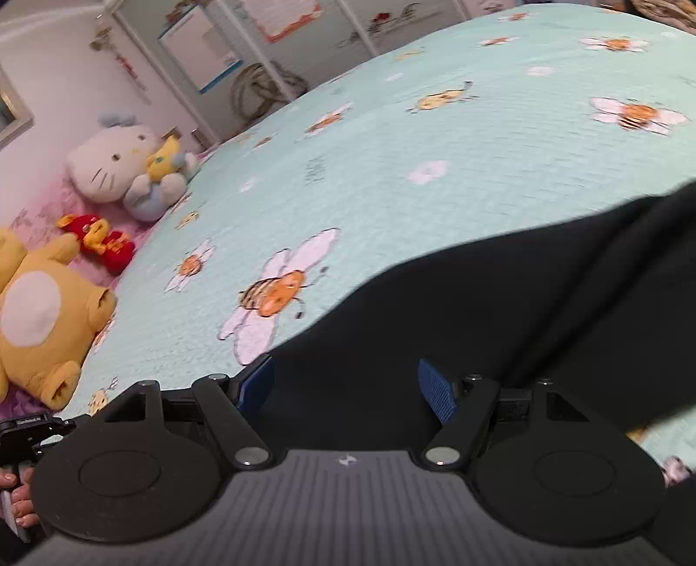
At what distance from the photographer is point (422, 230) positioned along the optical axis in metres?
0.338

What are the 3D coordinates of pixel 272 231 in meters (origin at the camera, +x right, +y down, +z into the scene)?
(-0.130, -0.086, 0.520)

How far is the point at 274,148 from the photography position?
86.1cm

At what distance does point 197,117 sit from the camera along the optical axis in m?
2.087

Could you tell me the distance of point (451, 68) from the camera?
0.628m

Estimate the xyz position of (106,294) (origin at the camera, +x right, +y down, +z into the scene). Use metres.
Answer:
(-0.717, 0.030, 0.752)

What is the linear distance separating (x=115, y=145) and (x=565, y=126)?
1.447 m

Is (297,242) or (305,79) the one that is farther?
(305,79)

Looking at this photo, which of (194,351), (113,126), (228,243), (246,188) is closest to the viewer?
(194,351)

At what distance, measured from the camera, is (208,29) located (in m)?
1.568

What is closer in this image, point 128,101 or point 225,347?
point 225,347

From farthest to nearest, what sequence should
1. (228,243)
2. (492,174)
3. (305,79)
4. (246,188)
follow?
(305,79) → (246,188) → (228,243) → (492,174)

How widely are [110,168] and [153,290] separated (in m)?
0.699

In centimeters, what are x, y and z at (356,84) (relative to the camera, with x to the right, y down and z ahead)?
(1.7, -66.2, 93.0)

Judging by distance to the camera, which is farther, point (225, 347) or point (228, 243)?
point (228, 243)

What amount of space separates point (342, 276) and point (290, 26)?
2147 mm

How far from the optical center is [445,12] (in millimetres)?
1467

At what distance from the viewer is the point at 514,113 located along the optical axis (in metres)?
0.391

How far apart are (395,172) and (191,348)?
0.395 m

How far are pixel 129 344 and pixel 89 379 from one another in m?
0.224

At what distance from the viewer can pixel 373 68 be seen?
3.235ft

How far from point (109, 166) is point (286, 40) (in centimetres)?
148.7

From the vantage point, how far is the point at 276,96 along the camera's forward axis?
2010 millimetres
